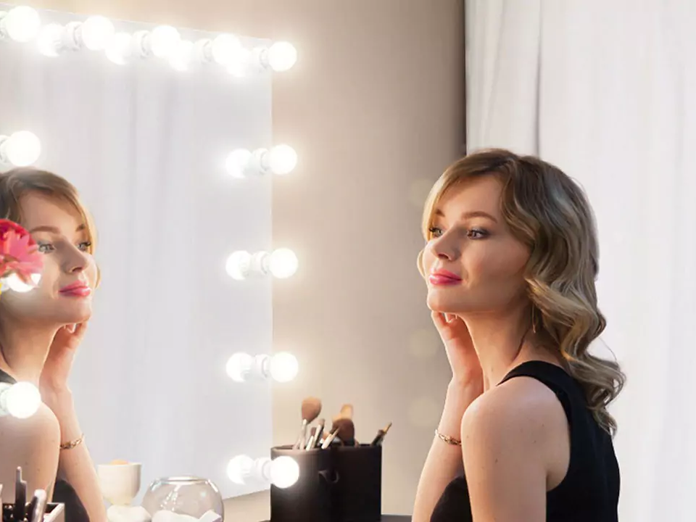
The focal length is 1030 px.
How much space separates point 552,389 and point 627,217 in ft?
2.03

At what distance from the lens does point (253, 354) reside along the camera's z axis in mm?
1820

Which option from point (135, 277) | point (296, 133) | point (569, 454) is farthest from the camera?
point (296, 133)

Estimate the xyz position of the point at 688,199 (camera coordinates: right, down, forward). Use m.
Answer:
(0.60, -0.11, 1.81)

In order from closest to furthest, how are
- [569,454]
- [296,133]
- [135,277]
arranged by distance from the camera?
[569,454] < [135,277] < [296,133]

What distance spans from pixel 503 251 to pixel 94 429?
0.68m

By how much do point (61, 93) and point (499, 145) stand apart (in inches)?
37.1

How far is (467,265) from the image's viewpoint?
5.37ft

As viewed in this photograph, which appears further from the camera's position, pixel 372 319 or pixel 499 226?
pixel 372 319

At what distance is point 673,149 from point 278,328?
784mm

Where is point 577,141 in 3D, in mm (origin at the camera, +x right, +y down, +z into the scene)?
(449, -235, 2006)

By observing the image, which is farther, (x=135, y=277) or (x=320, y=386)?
(x=320, y=386)

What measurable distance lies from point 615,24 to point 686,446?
79 cm

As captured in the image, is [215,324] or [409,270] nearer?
[215,324]

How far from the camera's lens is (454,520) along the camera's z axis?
1682 millimetres

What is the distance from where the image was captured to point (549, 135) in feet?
6.76

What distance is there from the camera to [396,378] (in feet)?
6.88

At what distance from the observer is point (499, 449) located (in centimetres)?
136

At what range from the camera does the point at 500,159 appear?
163cm

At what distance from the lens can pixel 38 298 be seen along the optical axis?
58.3 inches

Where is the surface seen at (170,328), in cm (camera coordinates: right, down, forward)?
(-29, 11, 170)

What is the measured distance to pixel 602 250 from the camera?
1952mm

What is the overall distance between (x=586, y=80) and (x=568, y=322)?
26.5 inches
